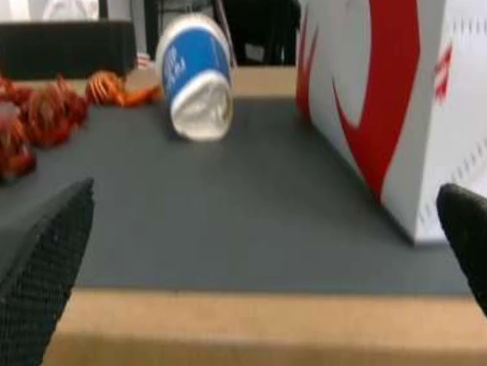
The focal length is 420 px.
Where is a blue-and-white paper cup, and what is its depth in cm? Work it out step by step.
Pixel: (192, 51)
Edge pixels: (190, 15), (197, 140)
Apparent span = √((197 - 190)² + (140 - 15)²) = 125 px
Physical span ≈ 13.2 cm
Distance from the camera = focal length × physical span / apparent span = 420 × 13.2 / 125 = 44.4 cm
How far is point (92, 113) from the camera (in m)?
0.538
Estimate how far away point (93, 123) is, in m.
0.501
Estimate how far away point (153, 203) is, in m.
0.311
